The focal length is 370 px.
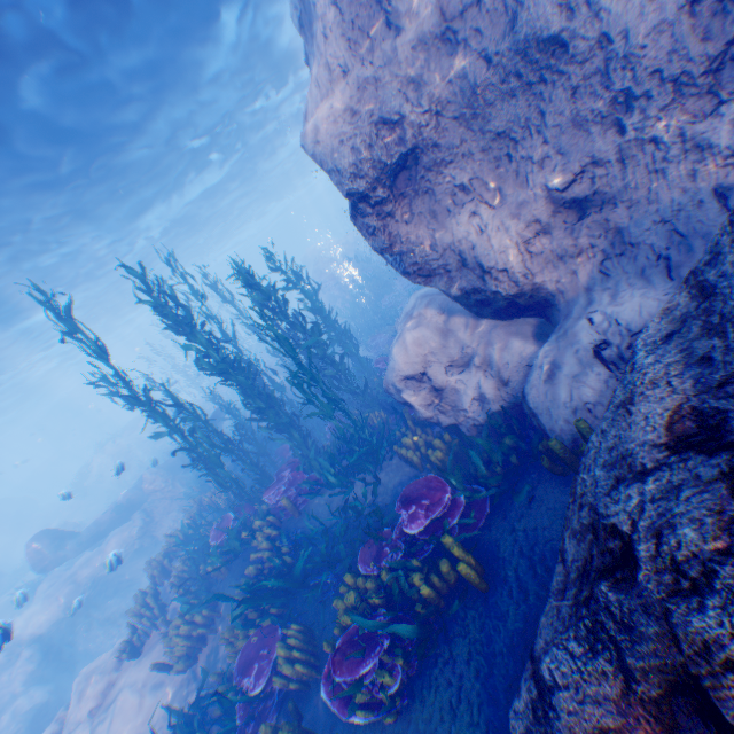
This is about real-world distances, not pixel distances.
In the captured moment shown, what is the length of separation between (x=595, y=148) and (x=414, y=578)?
659cm

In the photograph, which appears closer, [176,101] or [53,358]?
[176,101]

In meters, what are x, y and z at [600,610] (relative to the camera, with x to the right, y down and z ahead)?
(1.75, 1.82, 2.74)

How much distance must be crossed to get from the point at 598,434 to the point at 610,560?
1.13 meters

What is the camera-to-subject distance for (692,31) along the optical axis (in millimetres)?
4098

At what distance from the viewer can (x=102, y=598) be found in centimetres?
1894

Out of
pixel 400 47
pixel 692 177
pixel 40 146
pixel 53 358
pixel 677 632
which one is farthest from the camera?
pixel 53 358

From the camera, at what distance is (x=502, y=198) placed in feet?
19.6

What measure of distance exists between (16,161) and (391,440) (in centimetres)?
1367

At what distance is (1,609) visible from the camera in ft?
67.3

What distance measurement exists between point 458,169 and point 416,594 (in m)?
6.72

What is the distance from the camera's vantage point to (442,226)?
21.0 feet

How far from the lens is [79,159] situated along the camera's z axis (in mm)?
12836

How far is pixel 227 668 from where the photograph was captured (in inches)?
297

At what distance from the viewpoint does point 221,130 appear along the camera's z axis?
734 inches

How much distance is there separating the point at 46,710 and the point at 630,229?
23.4 m

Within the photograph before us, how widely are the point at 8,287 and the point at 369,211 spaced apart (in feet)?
65.6

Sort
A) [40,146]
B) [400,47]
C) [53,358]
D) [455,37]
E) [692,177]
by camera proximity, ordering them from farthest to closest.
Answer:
1. [53,358]
2. [40,146]
3. [400,47]
4. [455,37]
5. [692,177]

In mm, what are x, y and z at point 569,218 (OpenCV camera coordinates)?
(3122, -2291, 5660)

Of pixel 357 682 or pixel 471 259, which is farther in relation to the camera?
pixel 471 259

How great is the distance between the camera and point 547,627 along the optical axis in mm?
3320

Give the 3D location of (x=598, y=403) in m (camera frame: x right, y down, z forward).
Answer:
(3.03, 0.47, 4.81)

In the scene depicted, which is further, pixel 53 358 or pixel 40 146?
pixel 53 358
